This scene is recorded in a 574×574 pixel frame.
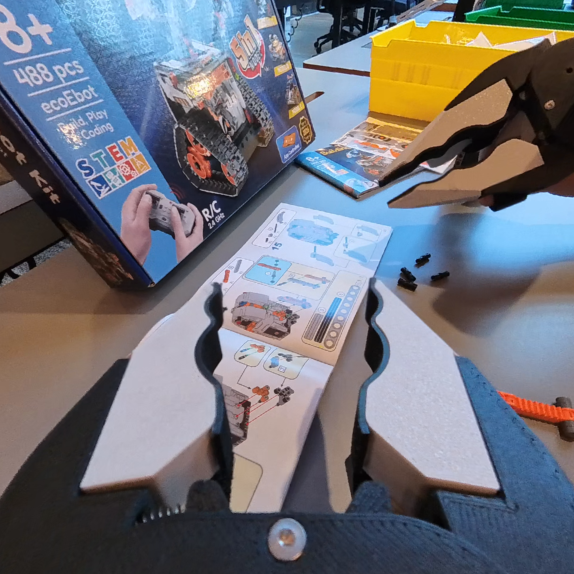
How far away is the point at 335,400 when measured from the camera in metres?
0.201

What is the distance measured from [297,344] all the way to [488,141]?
0.220m

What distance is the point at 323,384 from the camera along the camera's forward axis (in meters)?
0.194

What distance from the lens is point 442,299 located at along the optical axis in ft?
0.864

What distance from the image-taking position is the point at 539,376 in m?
0.210

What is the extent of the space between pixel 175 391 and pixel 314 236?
0.265 meters

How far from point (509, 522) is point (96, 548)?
67 mm

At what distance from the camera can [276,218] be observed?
35.2 cm

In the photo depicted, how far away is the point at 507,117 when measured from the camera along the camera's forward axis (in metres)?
0.230

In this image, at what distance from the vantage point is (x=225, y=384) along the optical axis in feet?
0.639

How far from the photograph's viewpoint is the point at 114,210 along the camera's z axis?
0.228 meters

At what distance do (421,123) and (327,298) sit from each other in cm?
44.5

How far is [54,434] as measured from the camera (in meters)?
0.070

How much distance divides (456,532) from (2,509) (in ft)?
0.259

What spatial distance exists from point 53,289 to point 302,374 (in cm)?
22.7

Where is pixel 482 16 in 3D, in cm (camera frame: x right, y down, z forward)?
(45.1, -61.3, 79.0)

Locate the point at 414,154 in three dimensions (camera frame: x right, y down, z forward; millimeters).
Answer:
(95, -97, 248)

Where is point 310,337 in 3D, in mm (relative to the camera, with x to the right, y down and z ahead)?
(17, 37, 229)
